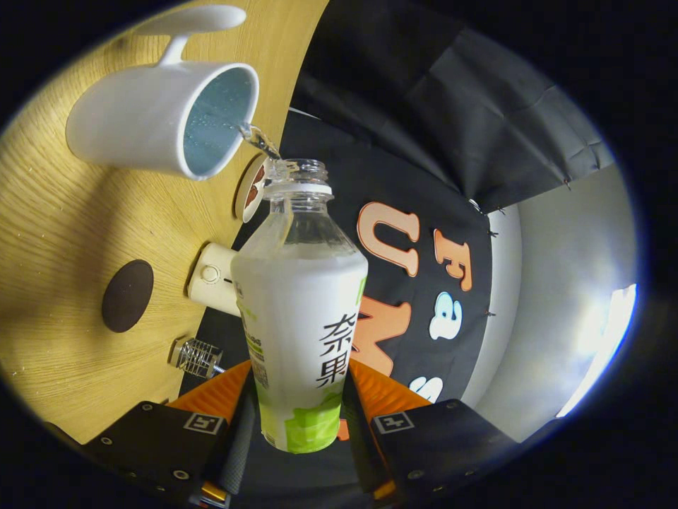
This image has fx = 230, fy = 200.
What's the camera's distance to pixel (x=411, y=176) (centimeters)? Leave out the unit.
98.3
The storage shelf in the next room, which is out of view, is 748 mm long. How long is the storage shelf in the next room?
The storage shelf in the next room is 748 mm long.
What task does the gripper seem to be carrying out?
It seems to be pouring liquid from a bottle into a white mug.
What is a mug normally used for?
Holding drinks
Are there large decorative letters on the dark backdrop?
Yes, there are several large letters on the dark backdrop.
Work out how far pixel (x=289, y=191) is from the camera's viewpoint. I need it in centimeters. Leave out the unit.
8.8
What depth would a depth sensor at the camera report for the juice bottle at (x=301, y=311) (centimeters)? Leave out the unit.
7.8
